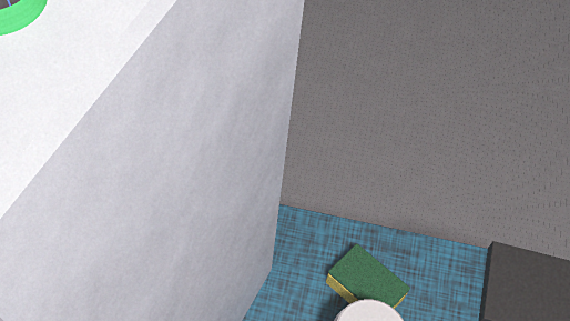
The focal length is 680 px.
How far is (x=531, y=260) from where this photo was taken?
95.3 centimetres

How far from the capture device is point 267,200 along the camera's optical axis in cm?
71.4

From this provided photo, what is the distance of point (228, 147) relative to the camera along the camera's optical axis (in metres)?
0.499

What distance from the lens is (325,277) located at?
94.4 cm

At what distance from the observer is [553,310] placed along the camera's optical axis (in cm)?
91.6

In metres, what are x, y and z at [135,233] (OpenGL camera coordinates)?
(-0.088, -0.043, -0.395)

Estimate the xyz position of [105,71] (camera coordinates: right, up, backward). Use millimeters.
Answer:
(-78, 39, -293)

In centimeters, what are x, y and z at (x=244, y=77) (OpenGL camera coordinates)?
(-2.8, 5.6, -46.2)

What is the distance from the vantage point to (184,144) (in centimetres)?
40.9

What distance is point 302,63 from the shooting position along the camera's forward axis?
2.379 meters

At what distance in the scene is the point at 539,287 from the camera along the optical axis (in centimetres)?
93.2

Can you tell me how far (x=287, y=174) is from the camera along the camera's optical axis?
213.8cm
